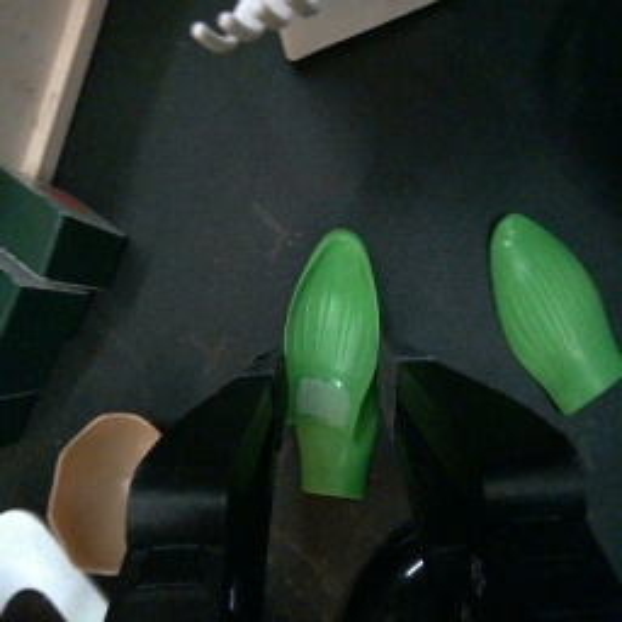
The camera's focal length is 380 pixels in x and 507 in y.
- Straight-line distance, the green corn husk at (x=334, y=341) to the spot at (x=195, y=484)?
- 7.1cm
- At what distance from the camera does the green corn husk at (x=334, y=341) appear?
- 13.3cm
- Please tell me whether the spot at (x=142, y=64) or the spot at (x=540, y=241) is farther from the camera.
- The spot at (x=142, y=64)
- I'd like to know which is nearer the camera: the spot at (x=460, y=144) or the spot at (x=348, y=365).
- The spot at (x=348, y=365)
